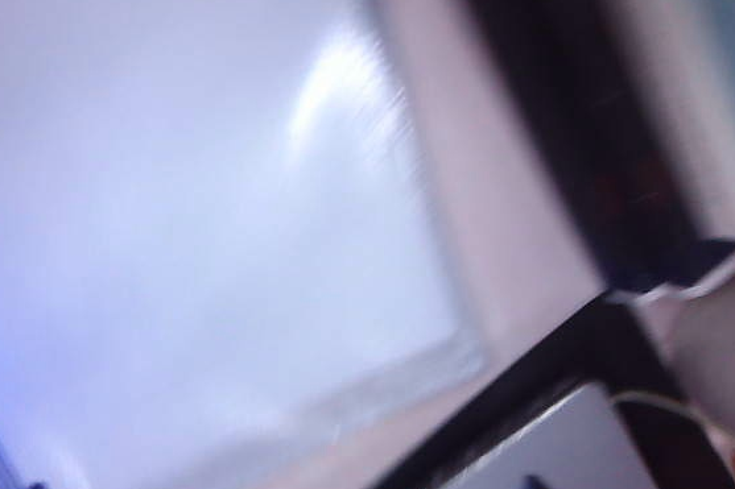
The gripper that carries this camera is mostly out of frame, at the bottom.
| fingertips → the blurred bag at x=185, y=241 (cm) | 19.3 |
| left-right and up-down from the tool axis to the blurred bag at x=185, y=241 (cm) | left 6.9 and down 5.6 |
